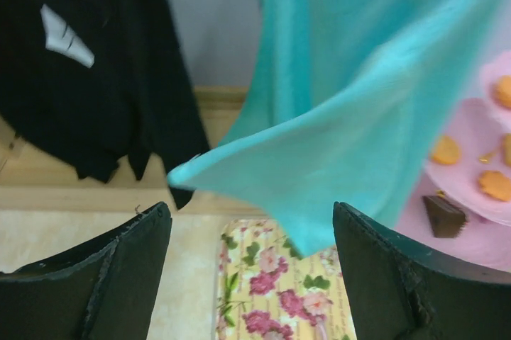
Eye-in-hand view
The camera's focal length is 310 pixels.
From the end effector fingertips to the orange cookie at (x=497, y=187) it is 38.0 cm.
